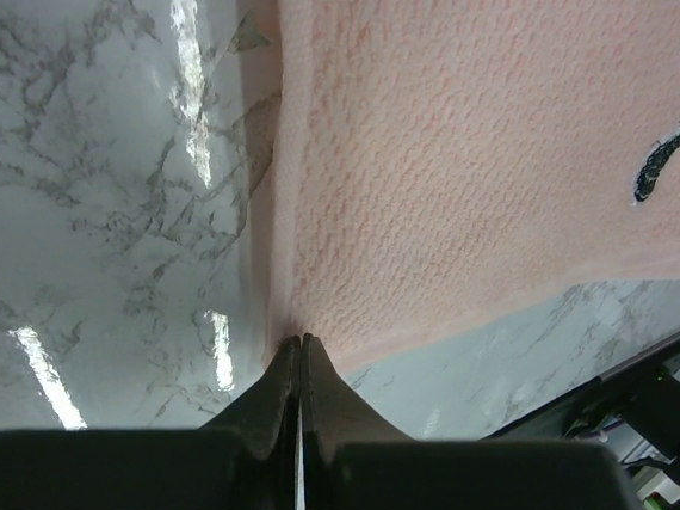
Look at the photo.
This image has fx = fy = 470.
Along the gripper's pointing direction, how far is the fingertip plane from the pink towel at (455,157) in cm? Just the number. 3.8
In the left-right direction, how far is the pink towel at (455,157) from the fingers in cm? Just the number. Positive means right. 4.7
